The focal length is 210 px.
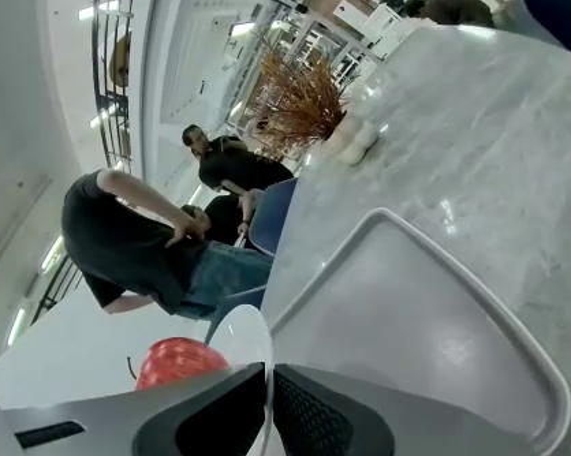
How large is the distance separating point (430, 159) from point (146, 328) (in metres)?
3.156

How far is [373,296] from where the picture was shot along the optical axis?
20.0 centimetres

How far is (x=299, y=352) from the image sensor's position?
249 mm

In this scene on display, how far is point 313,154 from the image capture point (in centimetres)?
76.1

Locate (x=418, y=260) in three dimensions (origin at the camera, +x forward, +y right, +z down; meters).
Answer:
(0.174, 0.124, 0.026)

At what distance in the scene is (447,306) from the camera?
0.130 meters

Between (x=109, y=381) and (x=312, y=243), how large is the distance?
305.1 cm

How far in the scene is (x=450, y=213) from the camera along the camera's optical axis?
183mm

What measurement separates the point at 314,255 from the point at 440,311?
0.261m

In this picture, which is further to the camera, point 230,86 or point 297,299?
point 230,86

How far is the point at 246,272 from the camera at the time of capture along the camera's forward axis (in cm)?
72.6

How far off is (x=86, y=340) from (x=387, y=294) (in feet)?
10.628

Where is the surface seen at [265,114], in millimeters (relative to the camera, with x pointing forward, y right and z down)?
(346, -32, -199)

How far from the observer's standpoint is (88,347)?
163.1 centimetres

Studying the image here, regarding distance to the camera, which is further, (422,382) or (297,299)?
(297,299)

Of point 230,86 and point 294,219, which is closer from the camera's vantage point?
point 294,219

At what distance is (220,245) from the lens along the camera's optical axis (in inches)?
29.87

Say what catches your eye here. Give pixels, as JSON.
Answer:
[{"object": "apple", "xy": [179, 363]}]
